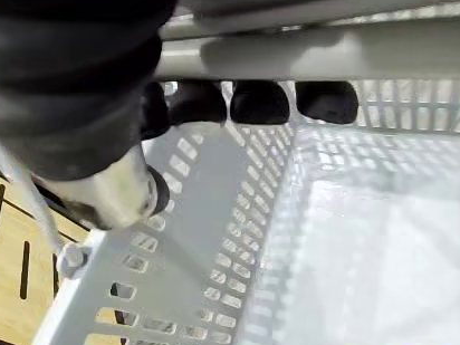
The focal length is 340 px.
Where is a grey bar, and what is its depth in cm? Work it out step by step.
Pixel: (380, 48)
Edges: (356, 26), (357, 78)
Apparent size = √((357 − 356)² + (78 − 26)²) = 52 px
Real size ≈ 1.1 cm
Depth = focal length × real size ÷ apparent size = 340 × 1.1 ÷ 52 = 7.2 cm
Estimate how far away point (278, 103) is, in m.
0.11
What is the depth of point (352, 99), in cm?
10.6
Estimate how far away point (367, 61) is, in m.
0.07
